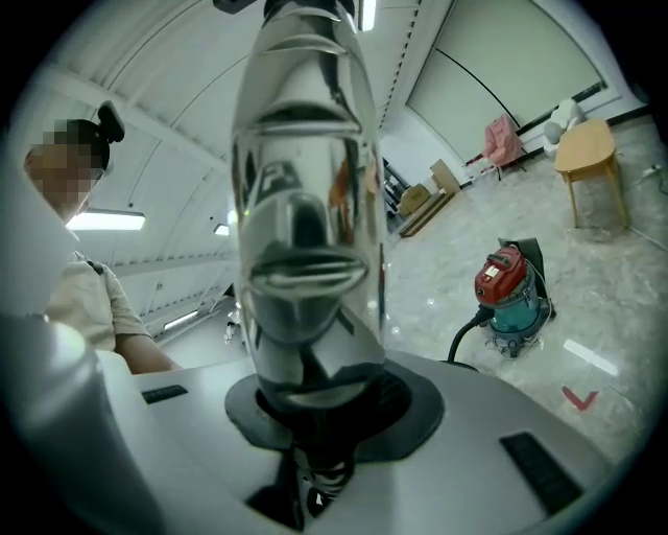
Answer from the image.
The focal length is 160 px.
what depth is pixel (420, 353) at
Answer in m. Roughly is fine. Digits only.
1.0
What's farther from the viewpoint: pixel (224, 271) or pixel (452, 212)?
pixel (224, 271)
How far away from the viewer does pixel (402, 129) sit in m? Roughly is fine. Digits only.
3.5
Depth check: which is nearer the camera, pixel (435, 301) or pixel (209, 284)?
pixel (435, 301)
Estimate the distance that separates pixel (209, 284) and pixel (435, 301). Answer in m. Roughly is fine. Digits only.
5.5
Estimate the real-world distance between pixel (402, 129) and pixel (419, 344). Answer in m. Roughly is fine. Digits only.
5.3
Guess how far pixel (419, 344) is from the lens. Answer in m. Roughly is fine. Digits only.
1.1
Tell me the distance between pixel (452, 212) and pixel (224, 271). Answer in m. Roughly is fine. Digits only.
6.2
